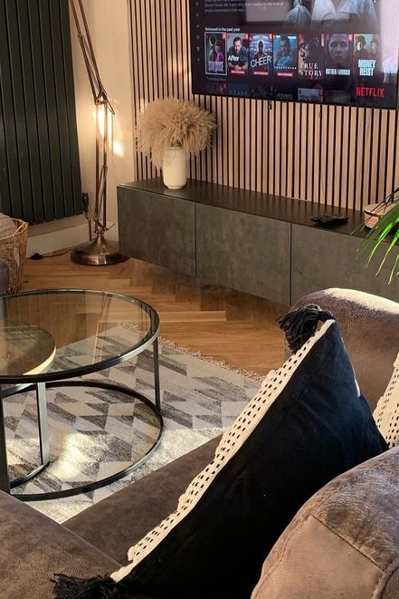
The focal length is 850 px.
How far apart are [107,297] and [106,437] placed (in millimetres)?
497

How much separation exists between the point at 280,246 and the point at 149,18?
168 centimetres

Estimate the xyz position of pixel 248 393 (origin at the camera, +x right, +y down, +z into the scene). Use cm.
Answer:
(19, 36, 332)

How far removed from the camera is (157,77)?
476 centimetres

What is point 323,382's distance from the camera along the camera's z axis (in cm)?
118

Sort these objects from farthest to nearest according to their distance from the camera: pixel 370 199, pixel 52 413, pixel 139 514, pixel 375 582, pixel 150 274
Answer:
pixel 150 274, pixel 370 199, pixel 52 413, pixel 139 514, pixel 375 582

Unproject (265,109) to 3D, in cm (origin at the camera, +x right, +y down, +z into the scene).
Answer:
(33, -95, 423)

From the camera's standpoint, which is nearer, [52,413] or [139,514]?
[139,514]

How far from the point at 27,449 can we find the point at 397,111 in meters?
2.12

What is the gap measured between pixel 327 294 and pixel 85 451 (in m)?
1.06

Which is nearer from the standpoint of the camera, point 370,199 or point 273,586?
point 273,586

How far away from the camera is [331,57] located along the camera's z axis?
380cm

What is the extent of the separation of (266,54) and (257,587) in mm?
3397

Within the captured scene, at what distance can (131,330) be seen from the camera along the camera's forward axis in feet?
9.14

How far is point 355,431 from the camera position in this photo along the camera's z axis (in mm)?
1221

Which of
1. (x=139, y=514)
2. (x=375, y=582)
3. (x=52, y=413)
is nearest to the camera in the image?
(x=375, y=582)

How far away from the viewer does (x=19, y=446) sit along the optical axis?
297 centimetres

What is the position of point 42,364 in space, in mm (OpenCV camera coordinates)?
(-464, 190, 2543)

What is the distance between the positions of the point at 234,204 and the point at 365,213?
722 mm

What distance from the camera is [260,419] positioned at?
1152 mm

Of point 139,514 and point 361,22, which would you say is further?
point 361,22

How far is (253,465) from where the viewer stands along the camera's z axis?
1.15 metres

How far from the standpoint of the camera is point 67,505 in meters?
2.63
